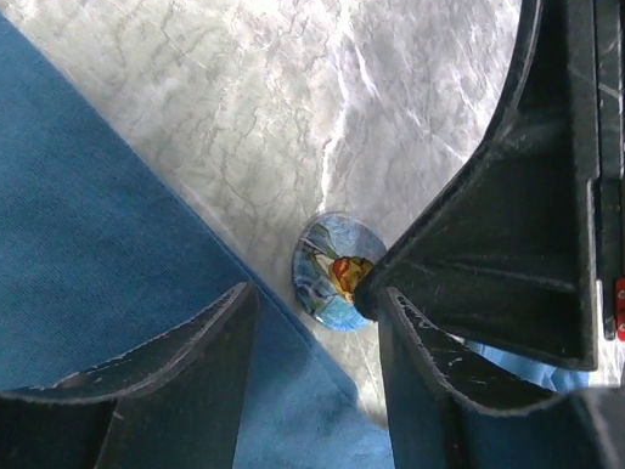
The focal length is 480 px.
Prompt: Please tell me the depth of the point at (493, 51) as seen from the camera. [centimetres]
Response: roughly 27 centimetres

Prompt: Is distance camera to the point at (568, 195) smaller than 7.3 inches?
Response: yes

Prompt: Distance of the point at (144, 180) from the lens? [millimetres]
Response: roughly 135 millimetres

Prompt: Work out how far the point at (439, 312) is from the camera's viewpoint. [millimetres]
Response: roughly 156 millimetres

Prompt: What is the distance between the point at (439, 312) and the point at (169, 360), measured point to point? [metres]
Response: roughly 0.10 metres

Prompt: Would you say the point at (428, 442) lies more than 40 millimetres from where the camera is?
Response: yes

